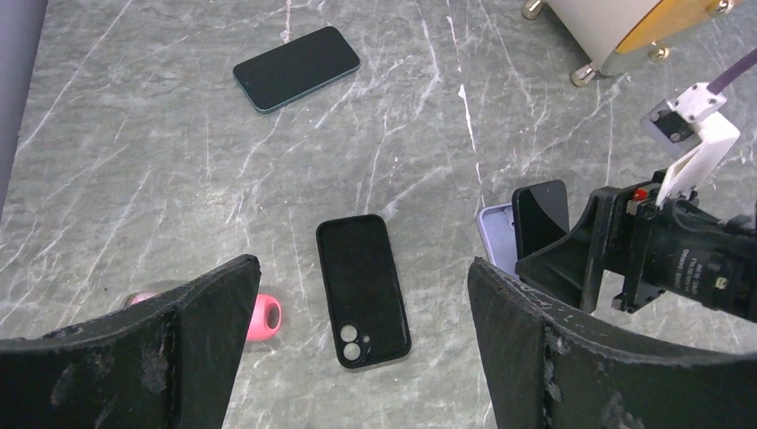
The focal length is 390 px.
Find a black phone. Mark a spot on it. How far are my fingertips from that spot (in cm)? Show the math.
Where the fingertips would meet: at (361, 262), depth ≈ 14.9 cm
Black phone: at (363, 294), depth ≈ 40.1 cm
Forward = object depth − fingertip depth = 40.1 − 14.9 = 25.2 cm
Right of the fingertips ≈ -0.8 cm
Down from the fingertips ≈ 6.3 cm
Straight-line distance = √(forward² + right² + down²) = √(25.2² + (-0.8)² + 6.3²) = 26.0 cm
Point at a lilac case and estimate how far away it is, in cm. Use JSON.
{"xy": [495, 216], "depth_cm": 45.5}
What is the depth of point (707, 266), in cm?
24.5
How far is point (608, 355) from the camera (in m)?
0.060
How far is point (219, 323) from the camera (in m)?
0.111
